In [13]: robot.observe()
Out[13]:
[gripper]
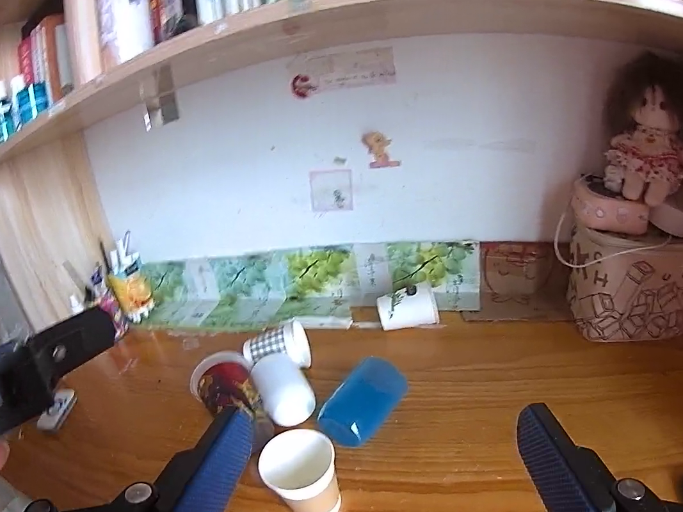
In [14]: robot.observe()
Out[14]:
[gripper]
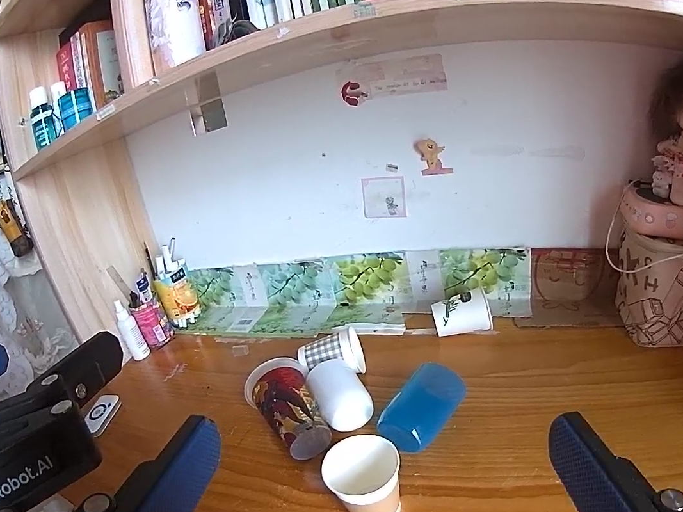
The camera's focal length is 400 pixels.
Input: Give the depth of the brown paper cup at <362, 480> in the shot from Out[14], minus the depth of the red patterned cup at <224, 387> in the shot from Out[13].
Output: -8.6 cm
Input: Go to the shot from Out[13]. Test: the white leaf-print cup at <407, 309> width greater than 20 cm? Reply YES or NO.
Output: NO
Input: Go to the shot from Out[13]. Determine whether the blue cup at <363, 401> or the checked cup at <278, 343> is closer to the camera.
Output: the blue cup
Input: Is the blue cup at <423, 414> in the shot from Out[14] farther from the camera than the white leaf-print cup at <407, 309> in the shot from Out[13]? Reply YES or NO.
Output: NO
